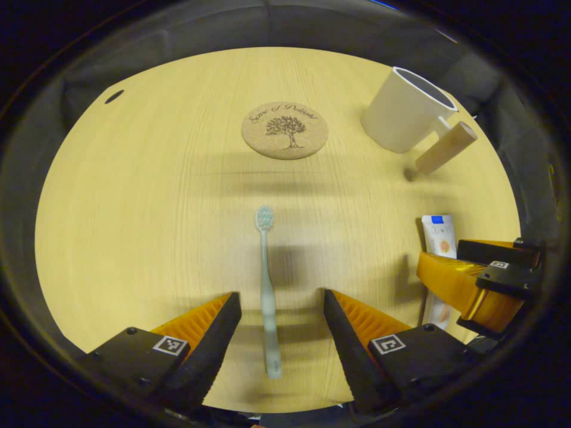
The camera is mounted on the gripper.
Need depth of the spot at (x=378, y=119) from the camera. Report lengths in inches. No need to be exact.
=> 7 inches
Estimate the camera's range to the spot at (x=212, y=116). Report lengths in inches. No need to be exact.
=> 8 inches
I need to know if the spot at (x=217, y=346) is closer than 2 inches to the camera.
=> no
